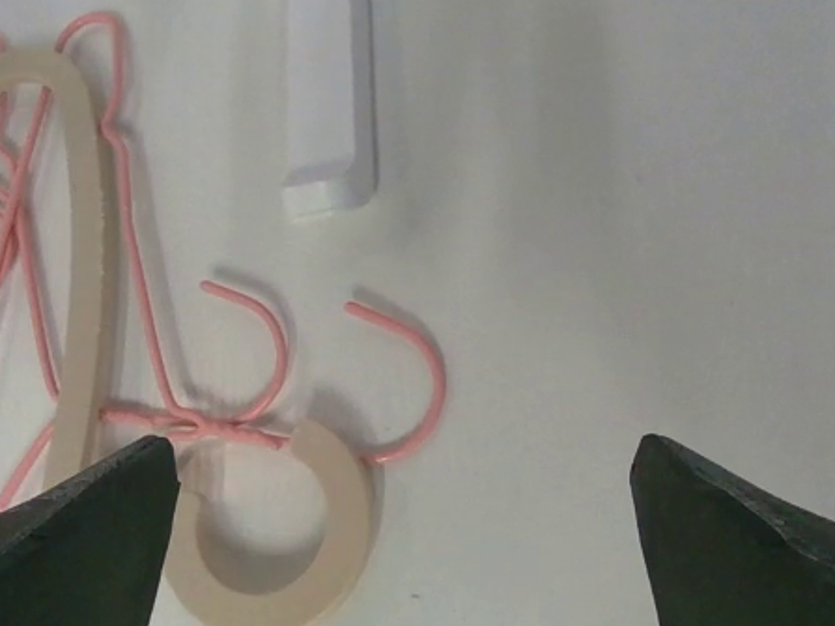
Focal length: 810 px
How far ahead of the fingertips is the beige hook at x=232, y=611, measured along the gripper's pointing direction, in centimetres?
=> 2.7 centimetres
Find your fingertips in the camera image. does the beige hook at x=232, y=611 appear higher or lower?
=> Lower
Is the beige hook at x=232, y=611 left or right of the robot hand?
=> Left
